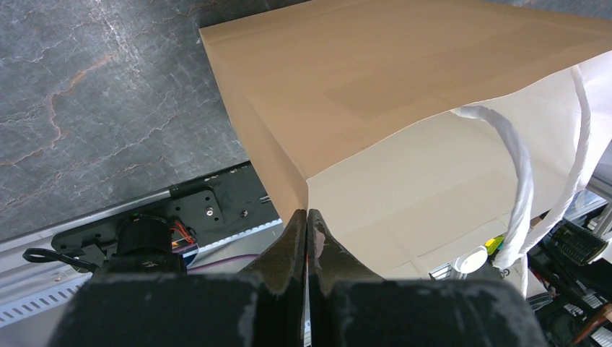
Let me know the depth of pixel [275, 106].
=> 16.1 cm.
Checking: how far is pixel [24, 263] from my camera right now?
=> 38.6 cm.
Give me the range from the camera to pixel [46, 285].
=> 41.3 cm.
